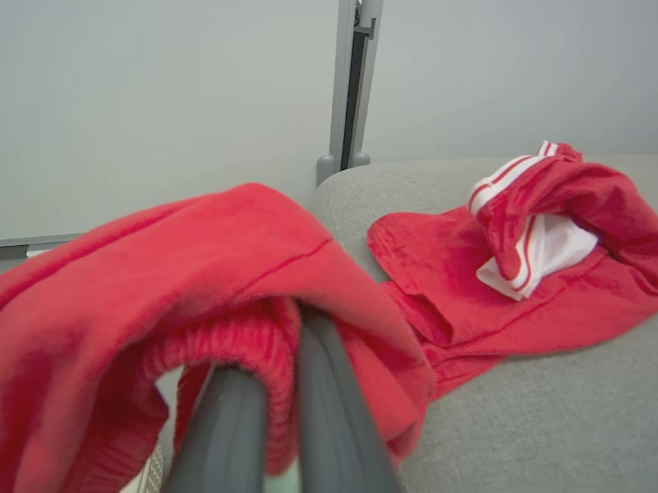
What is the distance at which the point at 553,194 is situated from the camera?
265mm

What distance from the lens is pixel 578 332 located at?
0.786 feet

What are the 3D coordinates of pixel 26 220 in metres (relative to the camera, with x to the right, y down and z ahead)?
(-0.697, -0.059, 0.677)

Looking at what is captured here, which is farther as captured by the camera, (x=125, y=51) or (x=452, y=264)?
(x=125, y=51)

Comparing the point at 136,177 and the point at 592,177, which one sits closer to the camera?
the point at 592,177

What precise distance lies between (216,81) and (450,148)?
524 mm

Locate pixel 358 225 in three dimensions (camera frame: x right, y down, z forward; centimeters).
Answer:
(3.1, -2.3, 37.5)

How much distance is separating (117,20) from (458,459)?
714 millimetres

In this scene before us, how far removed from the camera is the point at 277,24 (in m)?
0.56

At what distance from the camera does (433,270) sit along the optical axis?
286 mm

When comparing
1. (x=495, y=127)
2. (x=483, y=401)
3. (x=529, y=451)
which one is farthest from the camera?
(x=495, y=127)

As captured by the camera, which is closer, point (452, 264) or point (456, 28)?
point (452, 264)

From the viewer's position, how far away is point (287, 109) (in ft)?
2.15

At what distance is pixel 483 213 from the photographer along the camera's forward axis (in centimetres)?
26.1

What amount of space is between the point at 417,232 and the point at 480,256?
5.5cm

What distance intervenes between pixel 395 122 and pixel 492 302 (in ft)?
1.80

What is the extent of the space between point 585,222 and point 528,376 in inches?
5.38

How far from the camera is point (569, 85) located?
73.3 centimetres

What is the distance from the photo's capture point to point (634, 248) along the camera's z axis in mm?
276

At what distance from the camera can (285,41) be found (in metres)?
0.58

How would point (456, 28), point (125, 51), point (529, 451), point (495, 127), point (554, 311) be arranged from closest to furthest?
point (529, 451)
point (554, 311)
point (125, 51)
point (456, 28)
point (495, 127)

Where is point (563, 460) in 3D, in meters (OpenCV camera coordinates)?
(0.130, 0.119, 0.196)

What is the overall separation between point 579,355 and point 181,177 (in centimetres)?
70.5
